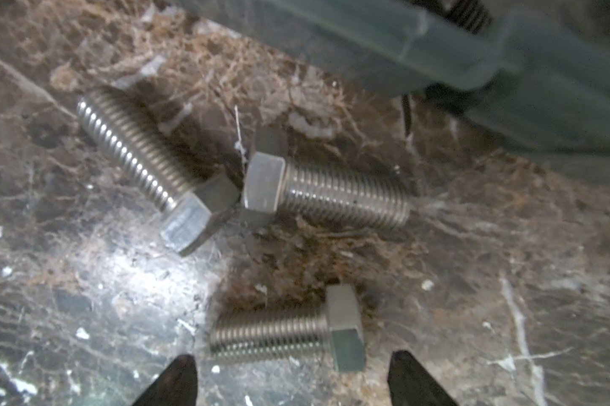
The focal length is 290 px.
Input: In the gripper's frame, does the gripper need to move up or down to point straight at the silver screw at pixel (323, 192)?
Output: Up.
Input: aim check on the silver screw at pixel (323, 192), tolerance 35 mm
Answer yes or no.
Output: No.
